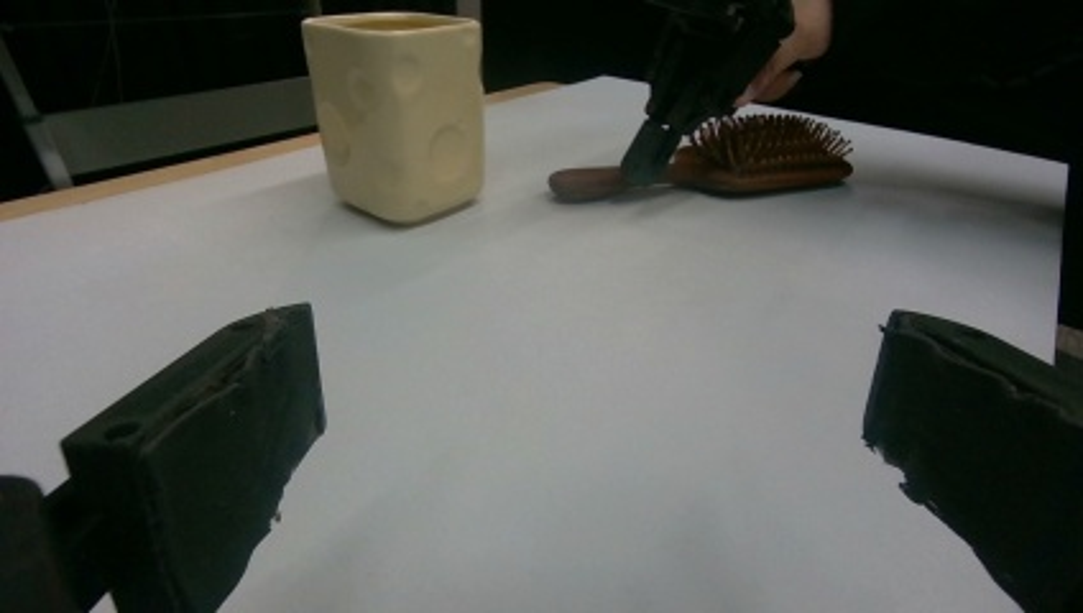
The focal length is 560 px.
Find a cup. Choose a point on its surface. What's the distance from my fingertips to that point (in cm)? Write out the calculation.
Where the fingertips would meet: at (588, 343), depth ~ 11.4 cm
Cup: at (392, 60), depth ~ 28.5 cm
Ahead = object depth - fingertip depth = 28.5 - 11.4 = 17.1 cm
Right of the fingertips ~ -8.7 cm
Down from the fingertips ~ -13.5 cm
Straight-line distance = sqrt(ahead**2 + right**2 + down**2) = sqrt(17.1**2 + (-8.7)**2 + (-13.5)**2) = 23.5 cm
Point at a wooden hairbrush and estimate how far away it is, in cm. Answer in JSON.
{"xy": [754, 154], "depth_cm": 40.1}
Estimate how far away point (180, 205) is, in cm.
36.3
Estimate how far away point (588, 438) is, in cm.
20.3
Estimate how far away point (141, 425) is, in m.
0.059
